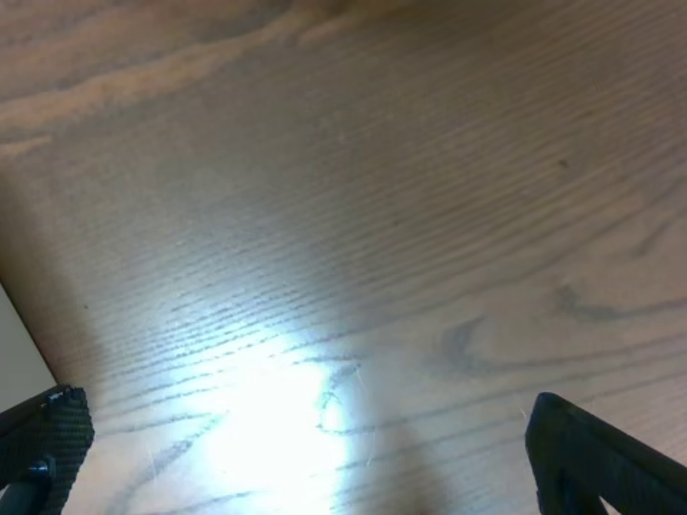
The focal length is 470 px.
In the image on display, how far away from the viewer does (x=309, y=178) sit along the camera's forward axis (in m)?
0.25

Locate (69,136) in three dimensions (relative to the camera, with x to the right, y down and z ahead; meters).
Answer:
(-0.142, -0.063, 0.227)

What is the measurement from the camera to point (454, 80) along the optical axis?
25.0cm

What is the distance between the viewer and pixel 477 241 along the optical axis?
27.4cm

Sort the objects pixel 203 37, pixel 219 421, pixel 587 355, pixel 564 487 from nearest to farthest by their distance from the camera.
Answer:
pixel 564 487, pixel 203 37, pixel 219 421, pixel 587 355

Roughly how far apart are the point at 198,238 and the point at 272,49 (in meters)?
0.11

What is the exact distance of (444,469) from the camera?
1.017 ft

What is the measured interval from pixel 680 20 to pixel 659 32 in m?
0.01

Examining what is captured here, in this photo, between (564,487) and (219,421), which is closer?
(564,487)

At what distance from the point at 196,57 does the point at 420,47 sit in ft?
0.38

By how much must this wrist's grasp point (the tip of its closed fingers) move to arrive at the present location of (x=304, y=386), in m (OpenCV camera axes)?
(-0.016, 0.044, 0.187)

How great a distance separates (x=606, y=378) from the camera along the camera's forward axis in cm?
31.0

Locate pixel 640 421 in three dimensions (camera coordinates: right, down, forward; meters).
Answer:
(0.194, 0.108, 0.321)

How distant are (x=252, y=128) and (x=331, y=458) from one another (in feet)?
0.68

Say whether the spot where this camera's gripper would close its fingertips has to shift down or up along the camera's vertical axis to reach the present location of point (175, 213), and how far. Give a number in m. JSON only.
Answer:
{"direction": "up", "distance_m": 0.058}

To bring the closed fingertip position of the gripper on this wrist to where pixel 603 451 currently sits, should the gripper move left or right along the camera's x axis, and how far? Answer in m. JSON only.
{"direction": "right", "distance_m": 0.049}

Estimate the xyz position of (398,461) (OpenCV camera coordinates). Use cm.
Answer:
(3.5, 13.2, 30.4)

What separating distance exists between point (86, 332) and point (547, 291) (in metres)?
0.27

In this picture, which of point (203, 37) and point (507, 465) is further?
point (507, 465)

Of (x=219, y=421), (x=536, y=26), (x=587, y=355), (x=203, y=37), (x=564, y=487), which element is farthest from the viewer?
(x=587, y=355)

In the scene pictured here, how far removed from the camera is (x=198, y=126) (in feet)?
0.77

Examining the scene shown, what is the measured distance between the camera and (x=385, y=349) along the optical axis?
28.3 cm

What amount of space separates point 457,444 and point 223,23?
0.930 feet

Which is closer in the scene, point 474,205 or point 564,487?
point 564,487

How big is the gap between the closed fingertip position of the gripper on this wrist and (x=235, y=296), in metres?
0.17

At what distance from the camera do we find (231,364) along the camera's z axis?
271 millimetres

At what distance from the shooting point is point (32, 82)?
218 mm
